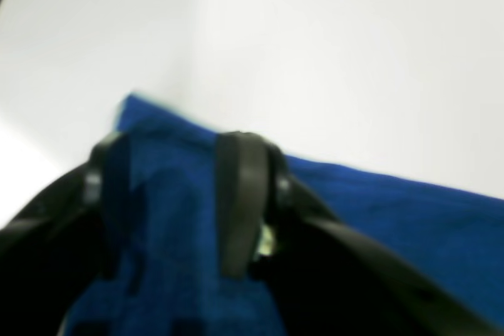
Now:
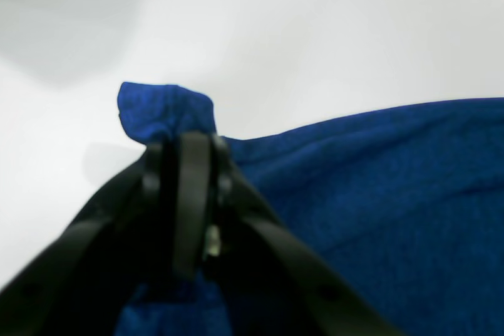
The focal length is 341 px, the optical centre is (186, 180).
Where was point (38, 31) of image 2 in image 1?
[61, 100]
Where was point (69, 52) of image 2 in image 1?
[97, 132]
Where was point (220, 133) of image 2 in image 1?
hidden
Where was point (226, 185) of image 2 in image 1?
on the gripper
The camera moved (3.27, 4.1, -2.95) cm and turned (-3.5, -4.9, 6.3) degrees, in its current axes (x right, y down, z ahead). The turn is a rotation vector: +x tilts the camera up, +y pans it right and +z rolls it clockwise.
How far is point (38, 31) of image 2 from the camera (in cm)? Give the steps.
Match in image 1: (61, 100)
Lens distortion: small
Without the rotation = (61, 100) rotated by (3.5, 4.9, -6.3) degrees = (83, 93)
Parallax in y = 93 − 31 = 62 px
Pixels from centre = 93 − 180 = -87 px
Depth = (focal length × move down − pixels from centre × move ahead) ÷ parallax = (341 × 4.1 − (-87) × (-2.95)) ÷ 62 = (1398.1 − 256.65) ÷ 62 = 1141.45 ÷ 62 = 18.4 cm
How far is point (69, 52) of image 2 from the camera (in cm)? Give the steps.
Match in image 1: (97, 132)
Lens distortion: small
Without the rotation = (97, 132) rotated by (3.5, 4.9, -6.3) degrees = (121, 120)
Parallax in y = 120 − 52 = 68 px
Pixels from centre = 120 − 180 = -60 px
Depth = (focal length × move down − pixels from centre × move ahead) ÷ parallax = (341 × 4.1 − (-60) × (-2.95)) ÷ 68 = (1398.1 − 177) ÷ 68 = 1221.1 ÷ 68 = 18.0 cm
